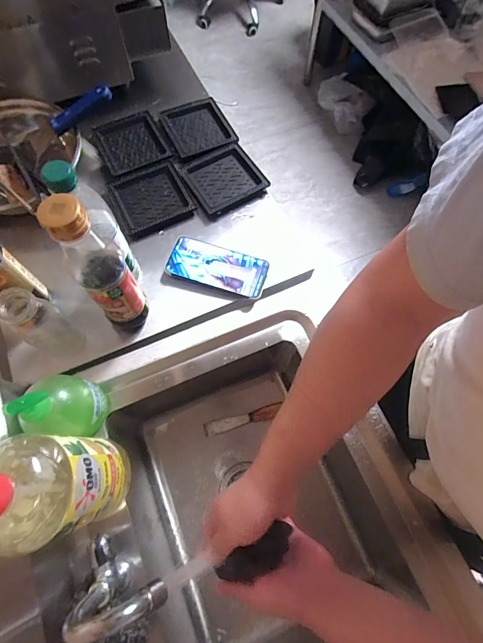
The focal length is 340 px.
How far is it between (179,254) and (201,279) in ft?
0.208

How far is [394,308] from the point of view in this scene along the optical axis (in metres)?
0.289

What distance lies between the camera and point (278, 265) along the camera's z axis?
1.704 meters

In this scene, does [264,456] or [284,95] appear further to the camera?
[284,95]

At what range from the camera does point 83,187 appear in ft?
1.376

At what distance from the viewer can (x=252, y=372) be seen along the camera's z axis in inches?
29.39

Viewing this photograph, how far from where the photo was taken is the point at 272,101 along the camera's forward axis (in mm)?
2210

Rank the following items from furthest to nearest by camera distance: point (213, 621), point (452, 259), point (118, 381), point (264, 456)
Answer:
point (213, 621)
point (118, 381)
point (264, 456)
point (452, 259)

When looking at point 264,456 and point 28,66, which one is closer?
point 264,456

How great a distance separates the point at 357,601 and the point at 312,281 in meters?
1.455

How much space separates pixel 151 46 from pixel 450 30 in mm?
1748

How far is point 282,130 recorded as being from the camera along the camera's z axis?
82.92 inches

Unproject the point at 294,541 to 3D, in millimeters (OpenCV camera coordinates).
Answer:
(66, 270, 420)

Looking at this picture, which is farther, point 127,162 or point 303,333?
point 127,162

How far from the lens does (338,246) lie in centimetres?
176.0

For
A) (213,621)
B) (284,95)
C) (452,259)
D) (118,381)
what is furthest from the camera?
(284,95)

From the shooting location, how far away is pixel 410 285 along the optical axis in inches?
10.98

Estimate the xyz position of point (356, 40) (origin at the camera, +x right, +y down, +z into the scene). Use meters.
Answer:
(0.591, -1.446, 1.761)

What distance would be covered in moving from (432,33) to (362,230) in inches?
38.61

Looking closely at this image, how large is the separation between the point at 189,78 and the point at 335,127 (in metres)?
1.542

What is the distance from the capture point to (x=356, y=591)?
365 mm

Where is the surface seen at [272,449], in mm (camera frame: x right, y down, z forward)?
(33, 136, 362)

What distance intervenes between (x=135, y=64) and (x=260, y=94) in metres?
1.768
